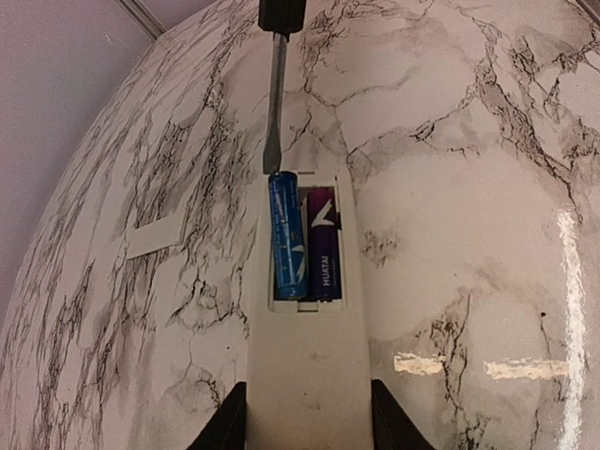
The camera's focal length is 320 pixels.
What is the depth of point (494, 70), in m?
0.132
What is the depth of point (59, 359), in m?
0.198
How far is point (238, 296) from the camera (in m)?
0.141
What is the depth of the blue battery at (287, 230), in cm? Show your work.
Real size ≈ 4.4 cm
Endpoints: (284, 171), (291, 299)
Apparent size = √((291 − 284)² + (299 − 171)²) = 128 px
Distance from the camera = focal length × real size ÷ apparent size = 320 × 4.4 ÷ 128 = 11.0 cm
